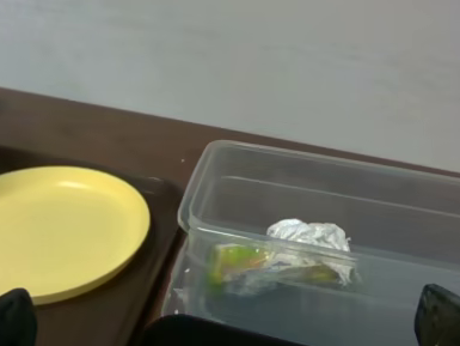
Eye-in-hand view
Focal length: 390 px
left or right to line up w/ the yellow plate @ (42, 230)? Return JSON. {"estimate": "left"}
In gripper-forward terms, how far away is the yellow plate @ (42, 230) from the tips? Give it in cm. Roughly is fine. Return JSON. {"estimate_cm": 24}
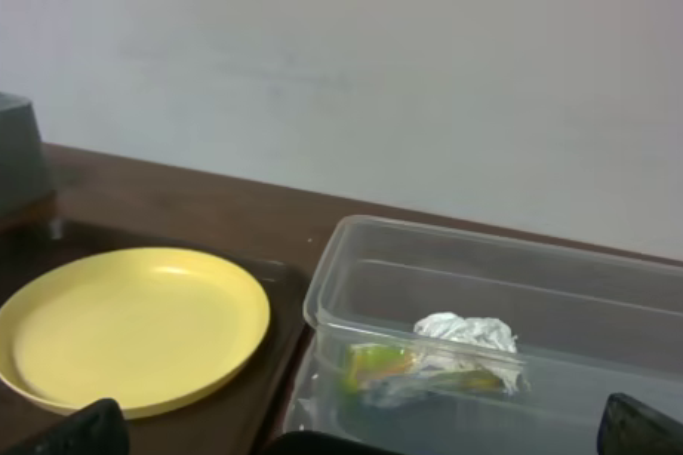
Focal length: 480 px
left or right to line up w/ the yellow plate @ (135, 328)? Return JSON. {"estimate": "left"}
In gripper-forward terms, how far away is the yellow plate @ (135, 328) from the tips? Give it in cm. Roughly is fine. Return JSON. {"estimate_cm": 23}
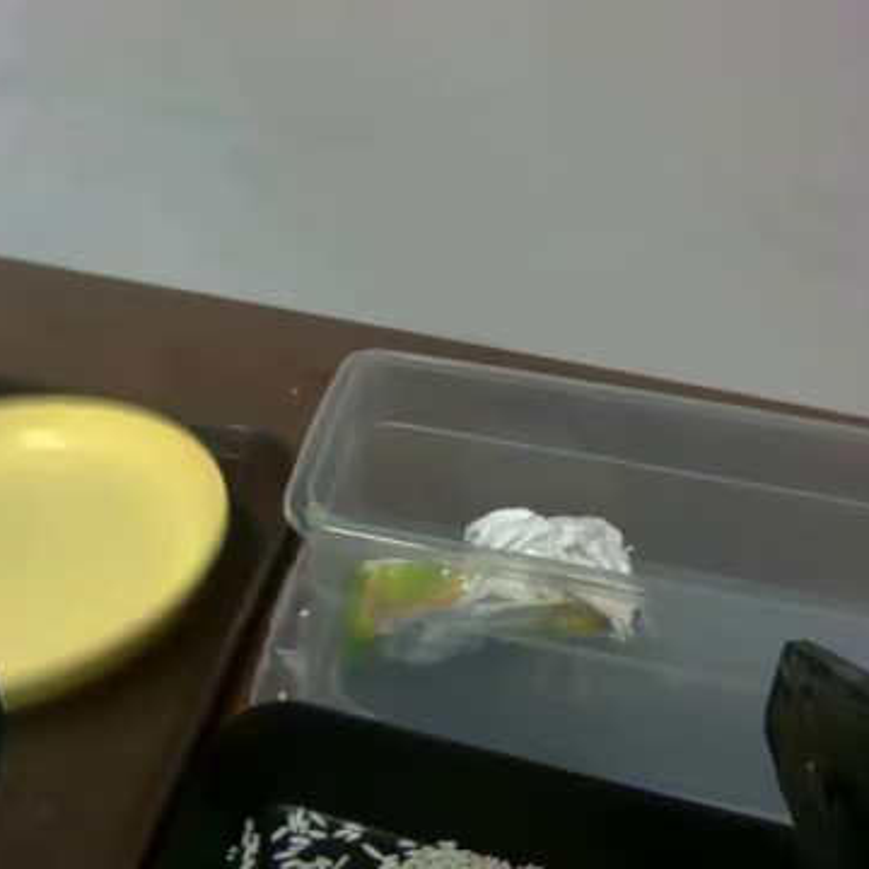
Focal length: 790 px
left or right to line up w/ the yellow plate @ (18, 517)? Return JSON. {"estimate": "left"}
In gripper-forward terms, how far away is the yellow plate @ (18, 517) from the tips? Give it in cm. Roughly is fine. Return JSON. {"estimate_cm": 25}
